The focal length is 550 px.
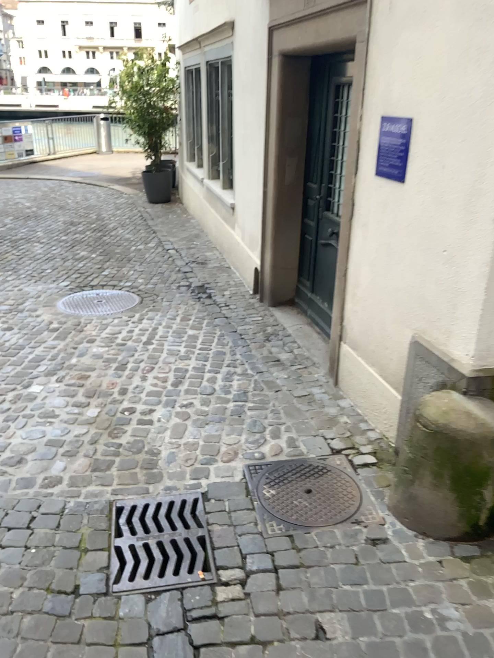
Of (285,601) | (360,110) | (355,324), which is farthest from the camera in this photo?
(355,324)

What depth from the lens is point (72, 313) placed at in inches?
180

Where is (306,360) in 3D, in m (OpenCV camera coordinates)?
(0.42, 0.27, 3.85)

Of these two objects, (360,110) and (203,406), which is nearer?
(360,110)

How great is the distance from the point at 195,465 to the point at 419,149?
5.82 ft

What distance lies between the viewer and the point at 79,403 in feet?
10.5

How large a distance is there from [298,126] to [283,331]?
5.18ft

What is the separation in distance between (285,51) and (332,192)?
1.03 m

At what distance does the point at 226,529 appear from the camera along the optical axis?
7.43 feet

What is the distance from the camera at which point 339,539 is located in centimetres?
219

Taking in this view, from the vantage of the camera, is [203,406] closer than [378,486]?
No

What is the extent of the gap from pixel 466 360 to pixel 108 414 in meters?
1.92

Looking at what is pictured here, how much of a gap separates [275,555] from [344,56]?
310 cm

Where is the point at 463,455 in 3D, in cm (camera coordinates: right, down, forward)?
(81, 50, 207)

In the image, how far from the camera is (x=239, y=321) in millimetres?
4531

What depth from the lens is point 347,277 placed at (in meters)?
3.11

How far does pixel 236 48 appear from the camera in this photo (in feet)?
16.3

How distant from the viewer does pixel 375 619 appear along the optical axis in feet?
5.94

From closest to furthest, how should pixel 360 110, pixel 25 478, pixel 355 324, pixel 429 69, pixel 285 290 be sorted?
pixel 429 69 < pixel 25 478 < pixel 360 110 < pixel 355 324 < pixel 285 290

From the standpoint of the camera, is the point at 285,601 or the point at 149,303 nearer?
the point at 285,601

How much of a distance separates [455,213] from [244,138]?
312 centimetres

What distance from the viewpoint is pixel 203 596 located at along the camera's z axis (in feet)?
6.34

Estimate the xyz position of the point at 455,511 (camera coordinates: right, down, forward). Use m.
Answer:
(0.80, 0.72, 2.11)
